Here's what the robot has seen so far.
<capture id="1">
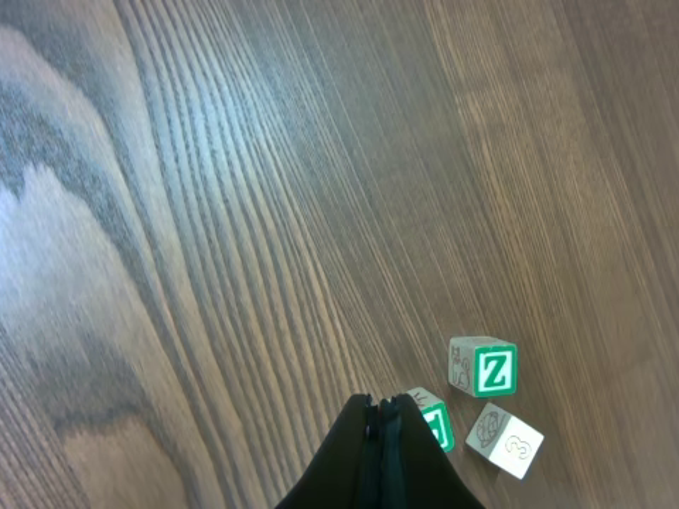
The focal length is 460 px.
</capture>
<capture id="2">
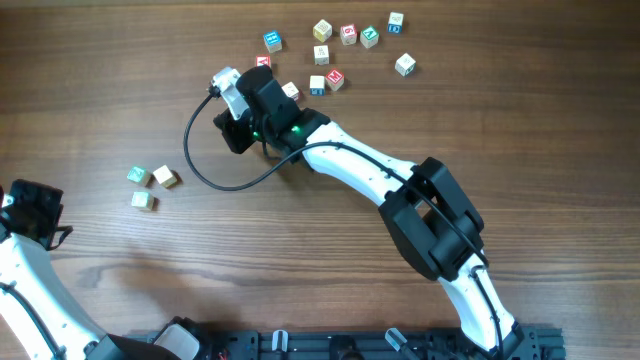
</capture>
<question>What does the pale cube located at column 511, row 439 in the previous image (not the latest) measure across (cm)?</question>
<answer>4.0 centimeters</answer>
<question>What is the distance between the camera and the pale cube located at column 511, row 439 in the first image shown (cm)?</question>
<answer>27.6 centimeters</answer>
